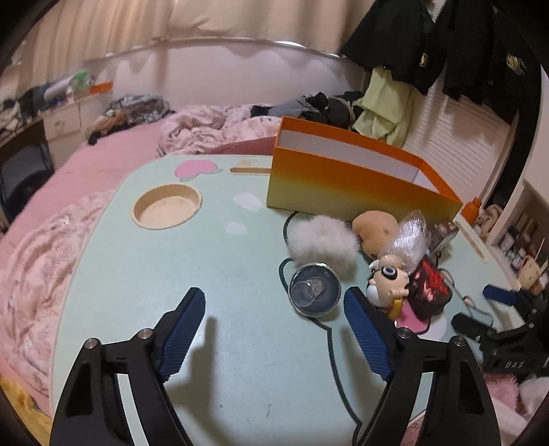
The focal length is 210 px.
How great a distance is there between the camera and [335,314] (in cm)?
14.0

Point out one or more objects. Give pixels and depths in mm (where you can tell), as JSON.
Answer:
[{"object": "tan plush", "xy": [375, 228], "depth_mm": 171}, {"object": "round tin", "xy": [315, 288], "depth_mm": 129}, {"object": "white fluffy ball", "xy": [323, 241], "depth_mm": 153}, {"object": "pale green table", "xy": [212, 261], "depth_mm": 160}, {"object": "pink bed", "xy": [86, 165]}]

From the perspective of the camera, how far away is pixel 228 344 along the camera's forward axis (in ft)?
0.377

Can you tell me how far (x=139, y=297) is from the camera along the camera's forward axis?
12.4 cm

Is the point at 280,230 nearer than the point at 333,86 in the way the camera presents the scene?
Yes

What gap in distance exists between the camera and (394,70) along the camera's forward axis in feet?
2.204

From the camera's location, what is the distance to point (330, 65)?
108.4cm

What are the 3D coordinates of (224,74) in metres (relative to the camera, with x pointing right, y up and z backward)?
(-0.324, 1.027, -1.062)

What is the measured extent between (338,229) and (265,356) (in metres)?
0.110

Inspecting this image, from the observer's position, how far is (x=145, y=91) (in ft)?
3.289

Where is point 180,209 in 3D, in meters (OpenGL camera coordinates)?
(-0.097, 0.025, -0.204)

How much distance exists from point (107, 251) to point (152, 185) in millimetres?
107

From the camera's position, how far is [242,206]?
0.213 meters

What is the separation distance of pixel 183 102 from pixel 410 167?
1.425 metres

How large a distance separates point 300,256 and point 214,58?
1.455m

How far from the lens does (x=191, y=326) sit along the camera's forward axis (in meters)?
0.088

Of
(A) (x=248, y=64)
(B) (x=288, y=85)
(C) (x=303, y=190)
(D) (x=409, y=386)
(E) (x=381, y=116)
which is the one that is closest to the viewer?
(D) (x=409, y=386)

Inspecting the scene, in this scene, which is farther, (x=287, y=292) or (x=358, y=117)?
(x=358, y=117)
